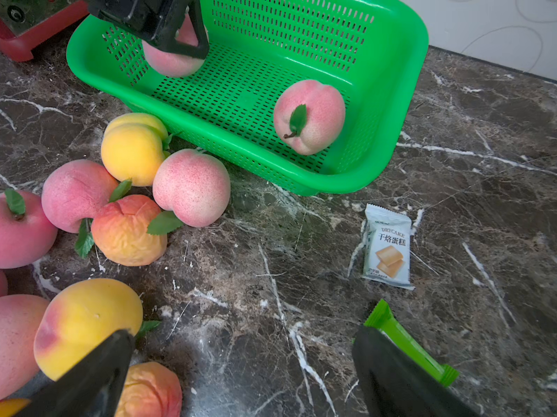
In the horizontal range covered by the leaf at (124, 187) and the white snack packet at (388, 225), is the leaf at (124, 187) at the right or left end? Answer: left
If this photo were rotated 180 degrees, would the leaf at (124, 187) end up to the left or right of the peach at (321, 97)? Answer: right
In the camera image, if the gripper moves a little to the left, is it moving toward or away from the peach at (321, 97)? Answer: away from
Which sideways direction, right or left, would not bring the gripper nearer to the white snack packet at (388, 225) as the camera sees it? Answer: left
